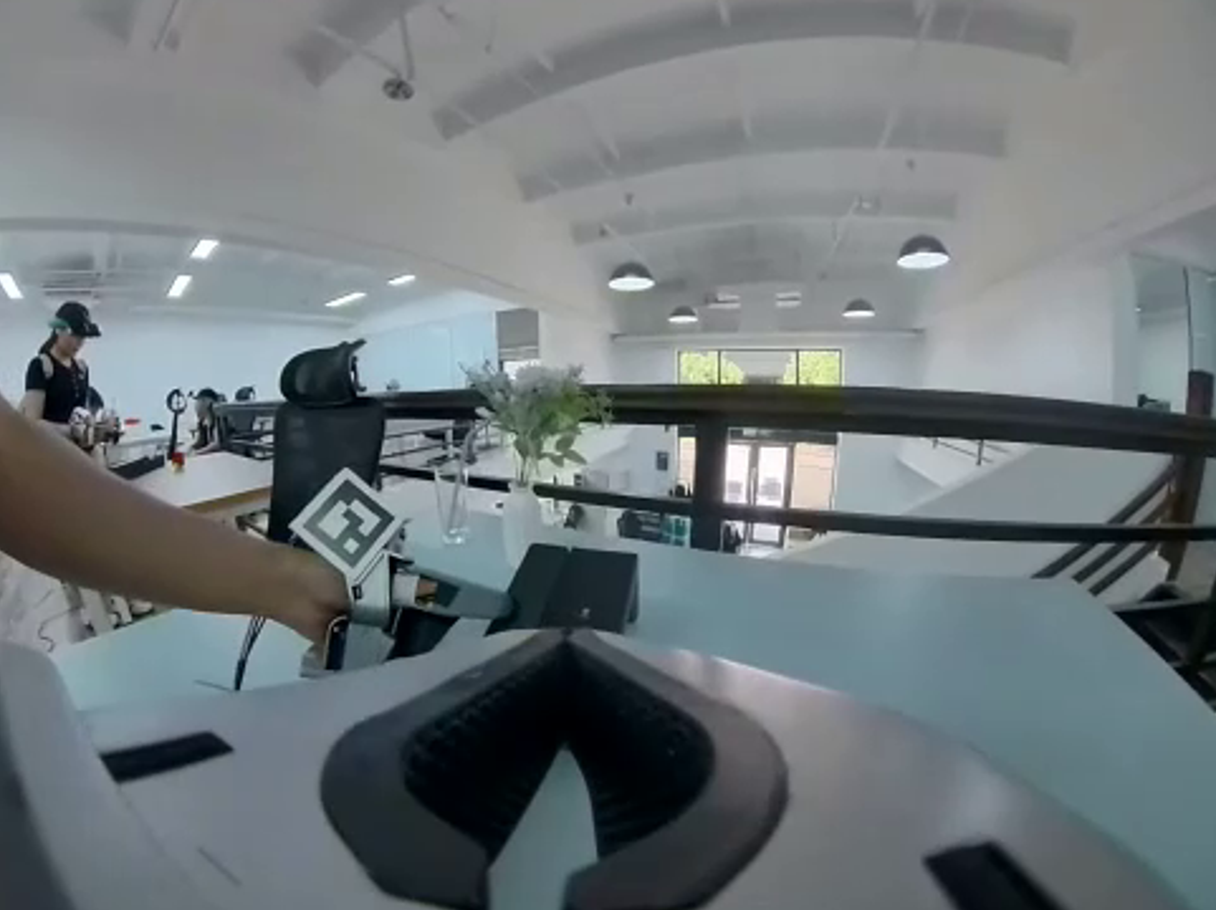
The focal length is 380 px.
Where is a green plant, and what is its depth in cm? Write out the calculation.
Position in the image: (539, 405)
Edges: (498, 425), (594, 392)
Span in the image = sqrt((594 - 498)^2 + (425 - 392)^2) = 102 px
Real span: about 15.5 cm
Depth = focal length * real span / span in the image = 380 * 15.5 / 102 = 57.7 cm
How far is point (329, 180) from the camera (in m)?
2.635
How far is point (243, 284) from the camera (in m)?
4.452
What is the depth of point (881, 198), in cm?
353.9
